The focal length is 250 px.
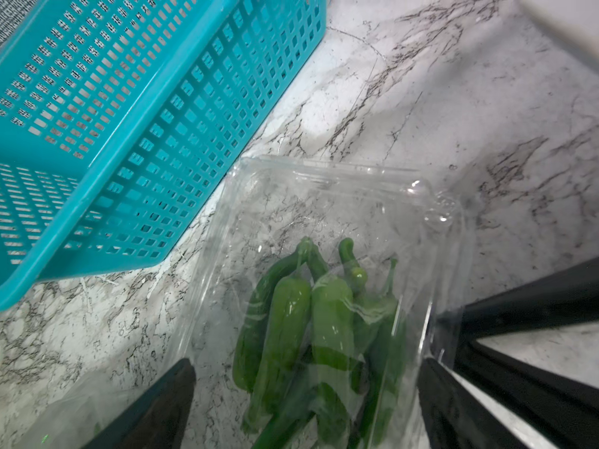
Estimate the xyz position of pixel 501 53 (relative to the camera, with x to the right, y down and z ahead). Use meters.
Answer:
(0.139, -0.111, 0.175)

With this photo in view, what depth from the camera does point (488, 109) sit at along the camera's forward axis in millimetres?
168

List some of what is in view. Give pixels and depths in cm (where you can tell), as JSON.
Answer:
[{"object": "containers", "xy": [322, 195], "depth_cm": 19.1}, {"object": "small green peppers", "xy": [291, 310]}]

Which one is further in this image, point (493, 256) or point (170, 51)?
point (170, 51)

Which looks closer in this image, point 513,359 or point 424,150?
point 513,359

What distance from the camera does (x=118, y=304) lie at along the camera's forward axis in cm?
23.3

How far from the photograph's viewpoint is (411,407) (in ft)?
0.45

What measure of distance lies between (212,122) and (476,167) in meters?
0.18

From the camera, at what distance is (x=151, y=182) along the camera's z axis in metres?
0.17

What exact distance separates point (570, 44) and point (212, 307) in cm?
29.9

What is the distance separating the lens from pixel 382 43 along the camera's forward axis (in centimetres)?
20.9

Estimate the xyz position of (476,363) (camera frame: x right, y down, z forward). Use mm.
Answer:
(57, 42, 80)

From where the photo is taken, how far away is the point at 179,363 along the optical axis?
0.09 meters

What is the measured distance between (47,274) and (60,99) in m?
0.24

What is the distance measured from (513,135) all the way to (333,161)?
115 millimetres

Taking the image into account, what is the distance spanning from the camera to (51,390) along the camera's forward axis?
9.14 inches

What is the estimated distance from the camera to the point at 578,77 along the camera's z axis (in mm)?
157

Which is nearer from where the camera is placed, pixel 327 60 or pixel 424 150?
pixel 424 150
